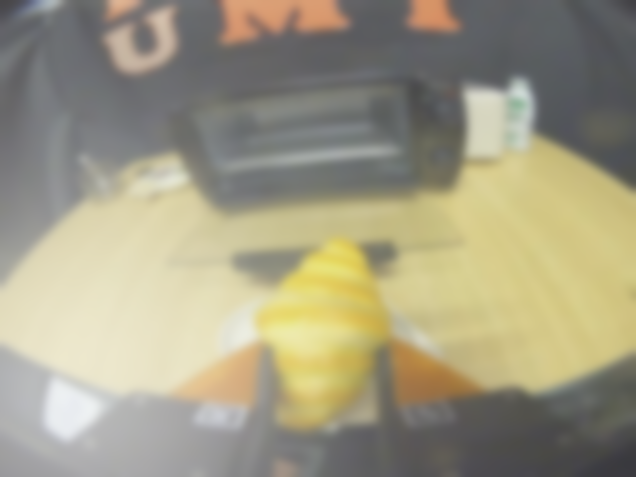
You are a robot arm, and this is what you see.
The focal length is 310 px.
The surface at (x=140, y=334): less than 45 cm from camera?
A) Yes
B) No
A)
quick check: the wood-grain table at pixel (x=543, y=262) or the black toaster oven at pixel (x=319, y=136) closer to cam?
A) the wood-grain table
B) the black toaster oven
A)
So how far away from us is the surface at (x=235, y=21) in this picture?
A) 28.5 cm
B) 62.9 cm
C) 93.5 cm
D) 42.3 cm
B)
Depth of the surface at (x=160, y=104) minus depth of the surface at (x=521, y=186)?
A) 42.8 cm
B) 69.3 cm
A)
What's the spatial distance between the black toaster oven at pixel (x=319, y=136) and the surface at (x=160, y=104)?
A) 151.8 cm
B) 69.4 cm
B)
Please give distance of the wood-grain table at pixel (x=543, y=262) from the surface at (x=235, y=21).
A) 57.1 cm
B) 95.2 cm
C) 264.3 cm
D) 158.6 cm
B)
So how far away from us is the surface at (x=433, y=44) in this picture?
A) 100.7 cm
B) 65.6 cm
B)
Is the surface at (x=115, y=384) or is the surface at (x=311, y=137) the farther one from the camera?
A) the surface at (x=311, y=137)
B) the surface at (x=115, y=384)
A)
